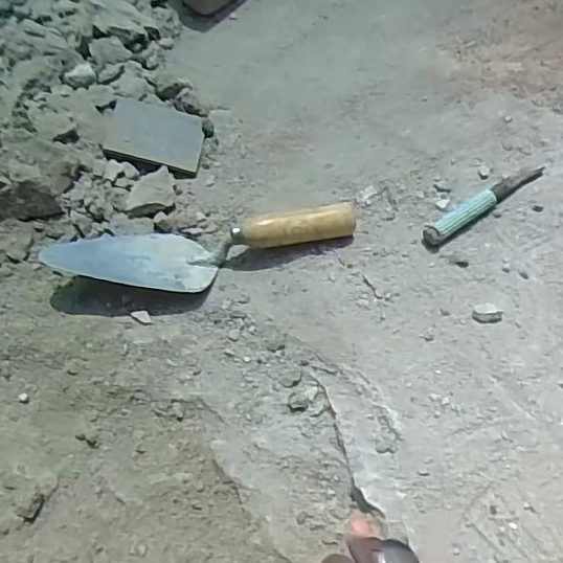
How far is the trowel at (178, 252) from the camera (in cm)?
59.9
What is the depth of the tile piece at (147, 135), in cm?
71.7
